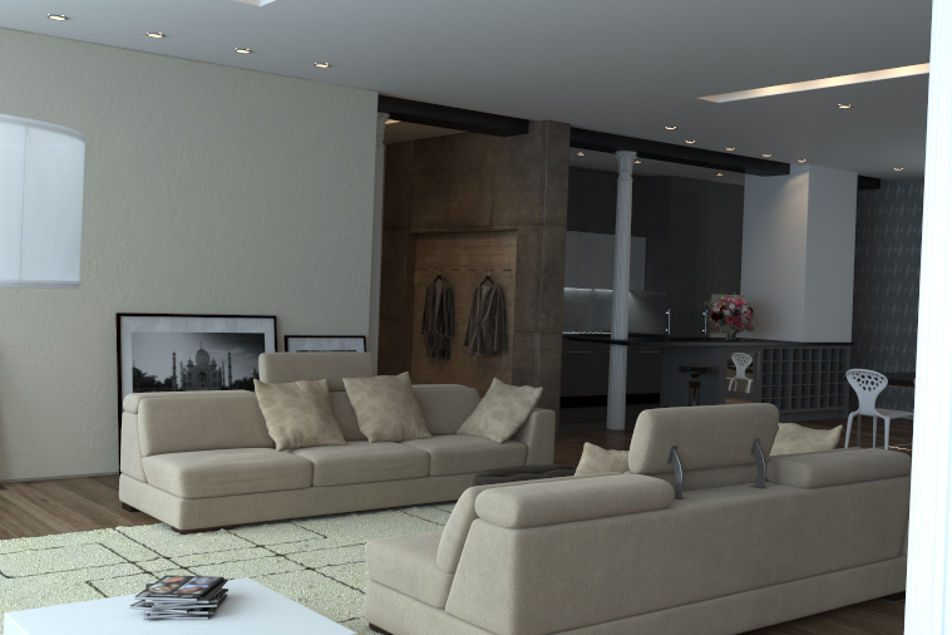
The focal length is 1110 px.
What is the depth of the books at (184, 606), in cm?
408.5
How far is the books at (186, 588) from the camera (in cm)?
408.6
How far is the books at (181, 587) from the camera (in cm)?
408.3
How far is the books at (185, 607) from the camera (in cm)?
408.5
